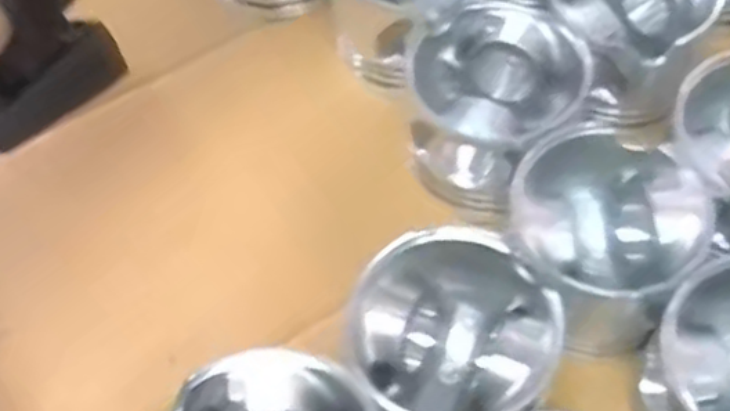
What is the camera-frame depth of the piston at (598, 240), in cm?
42.4
